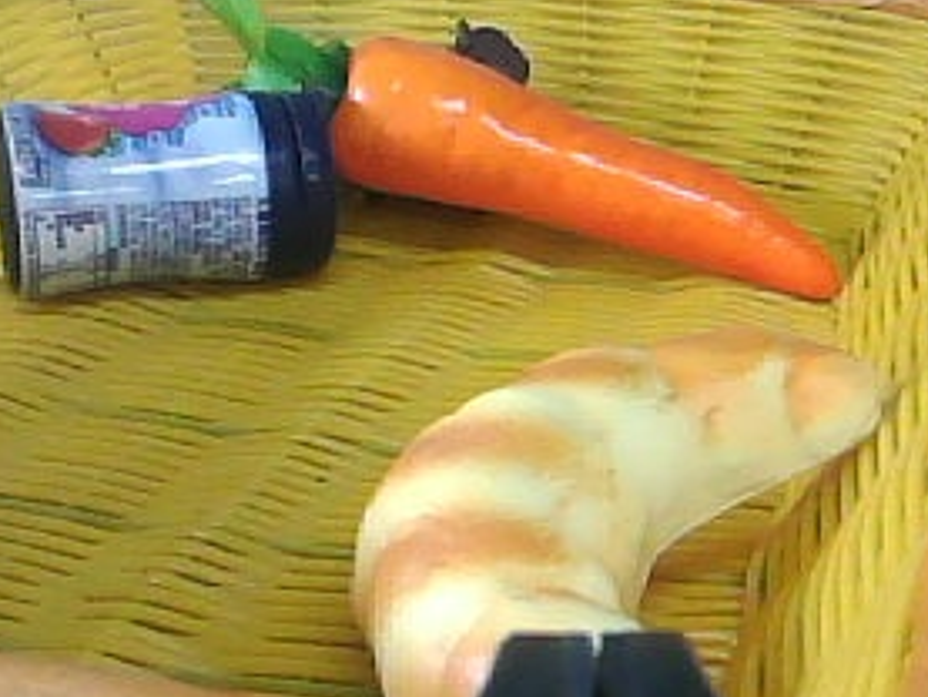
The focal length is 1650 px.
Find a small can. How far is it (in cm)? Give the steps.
Pixel: (169, 189)
Edges: (163, 101), (171, 279)
Size in the image = √((171 − 163)² + (279 − 101)²) = 178 px
Actual size ≈ 4.3 cm
Distance = focal length × actual size / size in the image = 1650 × 4.3 / 178 = 39.9 cm
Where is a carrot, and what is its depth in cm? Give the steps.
Pixel: (443, 129)
Edges: (341, 101), (783, 212)
Size in the image = √((783 − 341)² + (212 − 101)²) = 456 px
Actual size ≈ 11.8 cm
Distance = focal length × actual size / size in the image = 1650 × 11.8 / 456 = 42.7 cm
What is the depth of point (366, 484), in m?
0.342
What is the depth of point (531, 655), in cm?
10.8
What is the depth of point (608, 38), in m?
0.513
